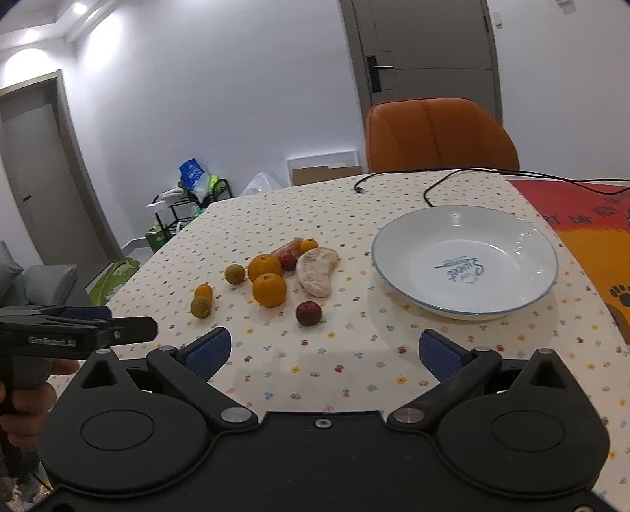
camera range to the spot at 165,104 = 169.9 cm.
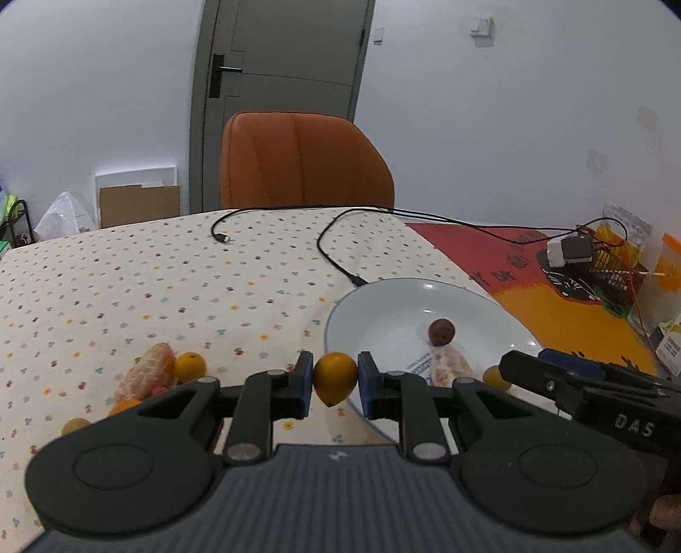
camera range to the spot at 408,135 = 124.8 cm.
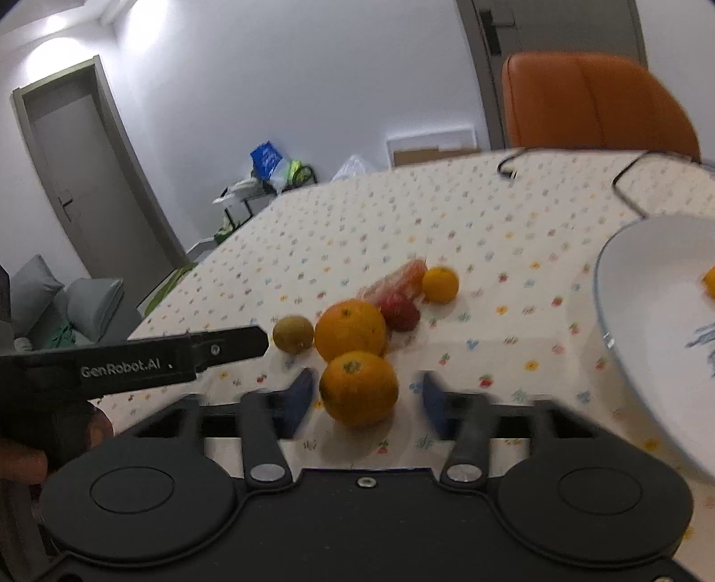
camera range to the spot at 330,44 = 135.1 cm.
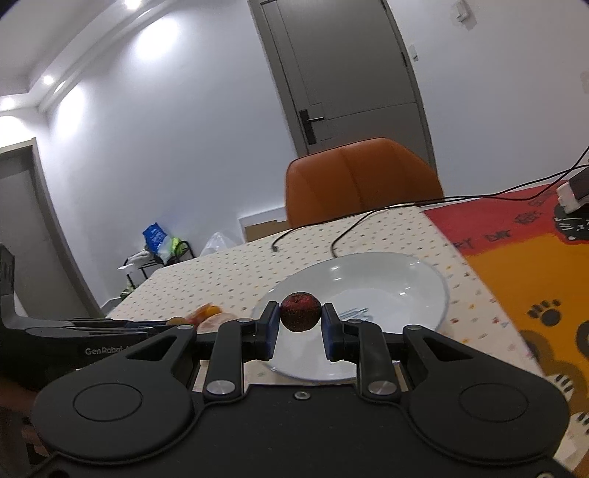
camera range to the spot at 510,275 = 26.7 cm.
